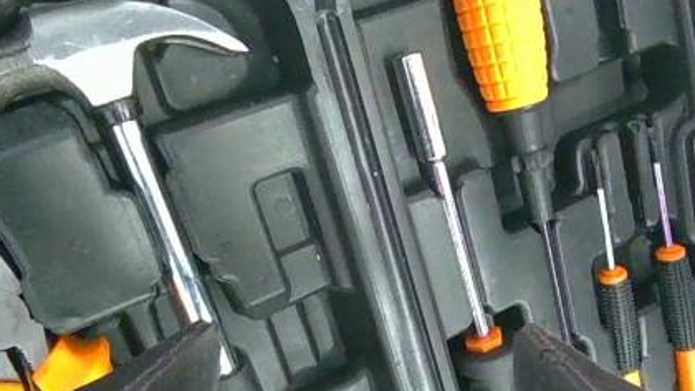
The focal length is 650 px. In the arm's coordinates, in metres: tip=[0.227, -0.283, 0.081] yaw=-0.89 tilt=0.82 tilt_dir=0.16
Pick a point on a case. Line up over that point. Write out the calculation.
Case: at (311, 217)
Going straight down, the gripper lands at: (291, 293)
Offset right in the image ≈ 0.006 m
Offset up in the image ≈ 0.022 m
Image right, in the arm's axes = (cos(yaw), sin(yaw)) = (cos(-0.89), sin(-0.89)) = (0.629, -0.777)
Image up, in the arm's axes = (-sin(yaw), cos(yaw)) = (0.777, 0.629)
Move = offset right · image right + offset up · image up = 0.006 · (0.629, -0.777) + 0.022 · (0.777, 0.629) = (0.021, 0.009) m
Goal = tip + move = (0.227, -0.283) + (0.021, 0.009) = (0.248, -0.274) m
Distance to move = √(0.021² + 0.009²) = 0.023 m
Already lined up (within 0.02 m)? 0.023 ≥ 0.02, so no
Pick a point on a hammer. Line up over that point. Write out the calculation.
Hammer: at (75, 48)
Going straight down, the gripper lands at: (291, 293)
Offset right in the image ≈ -0.053 m
Offset up in the image ≈ 0.066 m
Image right, in the arm's axes = (cos(yaw), sin(yaw)) = (cos(-0.89), sin(-0.89)) = (0.629, -0.777)
Image up, in the arm's axes = (-sin(yaw), cos(yaw)) = (0.777, 0.629)
Move = offset right · image right + offset up · image up = -0.053 · (0.629, -0.777) + 0.066 · (0.777, 0.629) = (0.018, 0.083) m
Goal = tip + move = (0.227, -0.283) + (0.018, 0.083) = (0.245, -0.200) m
Distance to move = √(0.018² + 0.083²) = 0.085 m
Already lined up (within 0.02 m)? 0.085 ≥ 0.02, so no
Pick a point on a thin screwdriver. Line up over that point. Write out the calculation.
Thin screwdriver: at (671, 255)
Going straight down, the gripper lands at: (291, 293)
Offset right in the image ≈ 0.160 m
Offset up in the image ≈ -0.001 m
Image right, in the arm's axes = (cos(yaw), sin(yaw)) = (cos(-0.89), sin(-0.89)) = (0.629, -0.777)
Image up, in the arm's axes = (-sin(yaw), cos(yaw)) = (0.777, 0.629)
Move = offset right · image right + offset up · image up = 0.160 · (0.629, -0.777) + (-0.001) · (0.777, 0.629) = (0.100, -0.125) m
Goal = tip + move = (0.227, -0.283) + (0.100, -0.125) = (0.327, -0.408) m
Distance to move = √(0.100² + (-0.125)²) = 0.160 m
Already lined up (within 0.02 m)? 0.160 ≥ 0.02, so no
